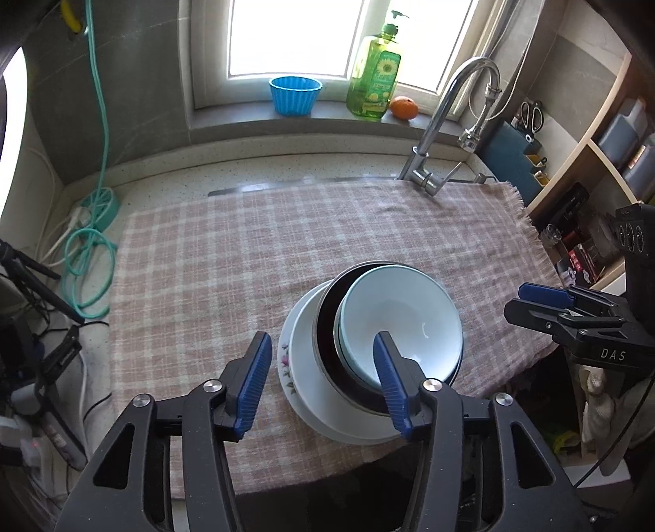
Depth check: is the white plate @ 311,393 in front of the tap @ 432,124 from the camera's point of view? Yes
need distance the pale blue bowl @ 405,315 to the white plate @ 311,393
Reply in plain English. My estimate is 11.2 cm.
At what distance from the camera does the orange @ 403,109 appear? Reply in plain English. The orange @ 403,109 sits about 51.1 cm away.
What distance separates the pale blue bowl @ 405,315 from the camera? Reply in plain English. It's roughly 21.5 cm from the lens.
